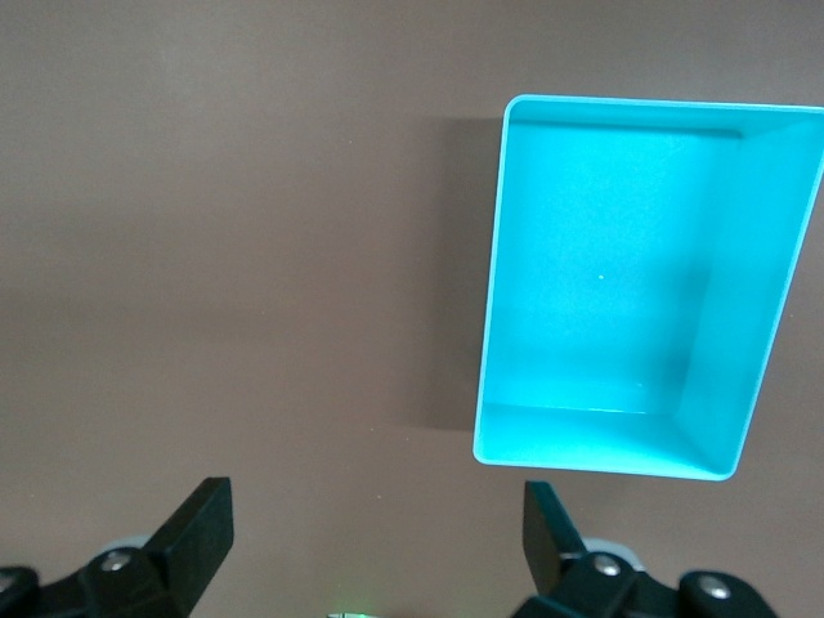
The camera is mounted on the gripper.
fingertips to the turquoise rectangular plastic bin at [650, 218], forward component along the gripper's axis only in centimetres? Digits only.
33.4
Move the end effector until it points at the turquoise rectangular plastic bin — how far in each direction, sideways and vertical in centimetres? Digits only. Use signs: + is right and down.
24.4, -11.2
